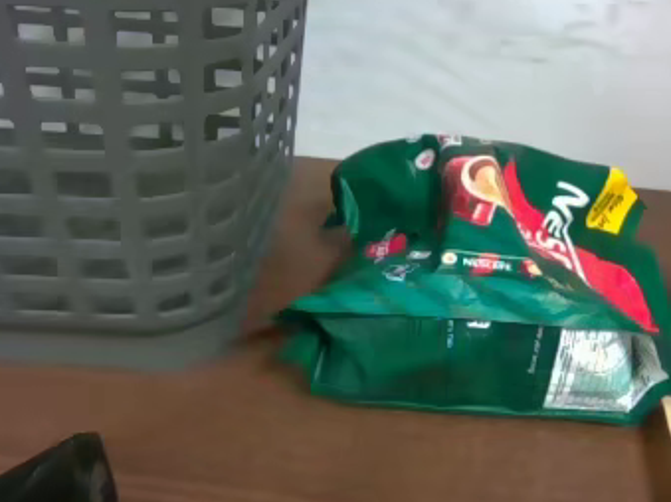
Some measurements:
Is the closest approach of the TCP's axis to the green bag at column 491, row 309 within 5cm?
No.

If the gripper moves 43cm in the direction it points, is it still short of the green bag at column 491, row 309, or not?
No.

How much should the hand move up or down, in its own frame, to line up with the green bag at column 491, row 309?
Down: 8.9cm.

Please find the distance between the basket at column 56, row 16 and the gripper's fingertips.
23.0cm.

